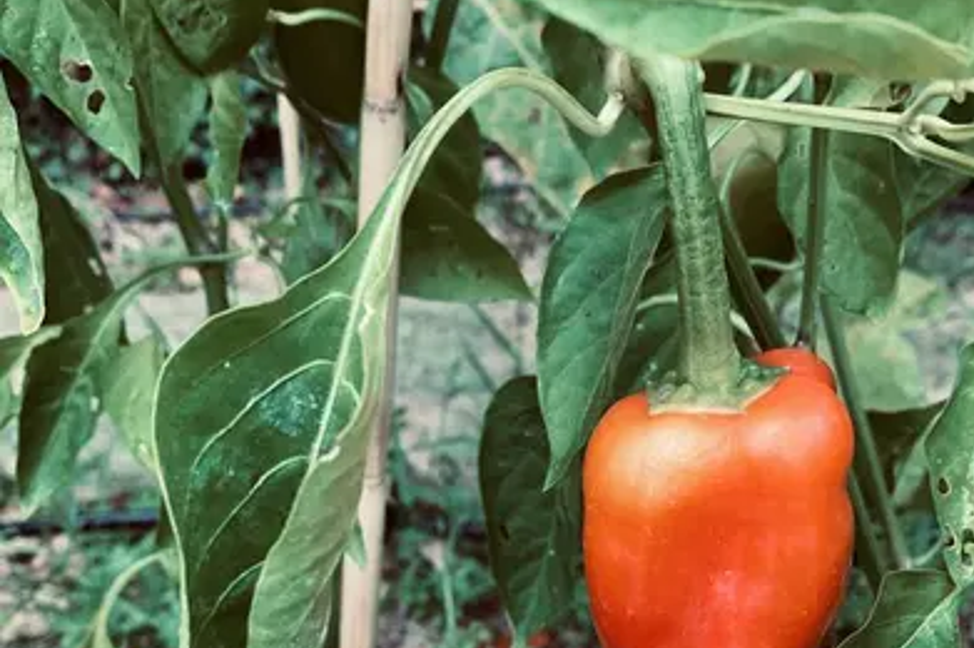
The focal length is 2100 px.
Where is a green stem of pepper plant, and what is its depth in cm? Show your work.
Location: (693, 228)
Opposite edges: (671, 58), (716, 397)
Apparent size = √((716 - 671)² + (397 - 58)²) = 342 px
Physical size ≈ 6.8 cm
Depth = focal length × physical size / apparent size = 2100 × 6.8 / 342 = 41.8 cm
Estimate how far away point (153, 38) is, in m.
0.50
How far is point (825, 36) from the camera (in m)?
0.32
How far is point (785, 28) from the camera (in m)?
0.32
